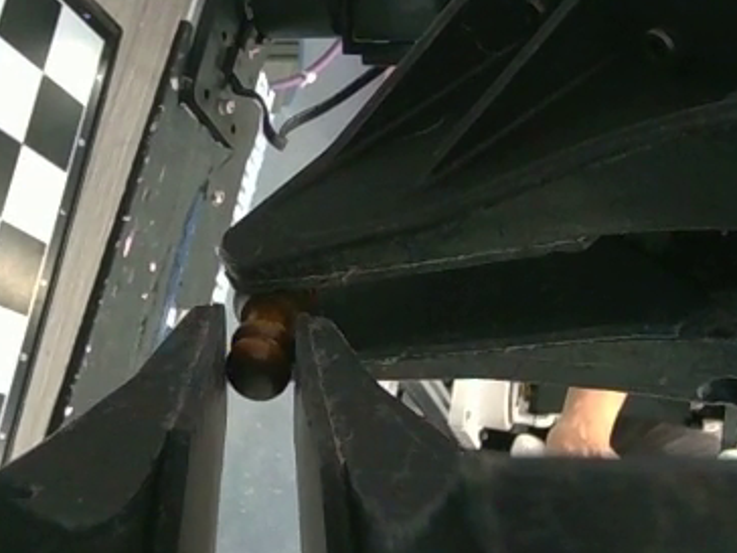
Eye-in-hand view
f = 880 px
[request] At what distance from the camera does the point at 616,86 appear? Answer in a sentence.
[reply] From the lens, the point at 616,86 is about 144 millimetres away.
[request] From where the camera stands, is the point at 278,290 or the point at 29,100 closer? Answer in a sentence.
[reply] The point at 278,290 and the point at 29,100 differ in depth, and the closer of them is the point at 278,290.
[request] Q: distance between the point at 55,118 and the point at 493,310? Answer in a sentence.
[reply] The point at 55,118 and the point at 493,310 are 260 millimetres apart.
[request] Distance of the point at 646,296 from the lens? Answer in a sentence.
[reply] Looking through the camera, the point at 646,296 is about 145 millimetres away.
[request] Could you estimate how far the point at 55,118 is from the camera? Answer in a sentence.
[reply] The camera is separated from the point at 55,118 by 351 millimetres.
[request] What depth does the camera see the point at 116,13 at? Answer in a sentence.
[reply] From the viewpoint of this photo, the point at 116,13 is 411 millimetres away.
[request] How far does the camera sit from the point at 493,310? Answer in a sentence.
[reply] The point at 493,310 appears at a camera distance of 153 millimetres.
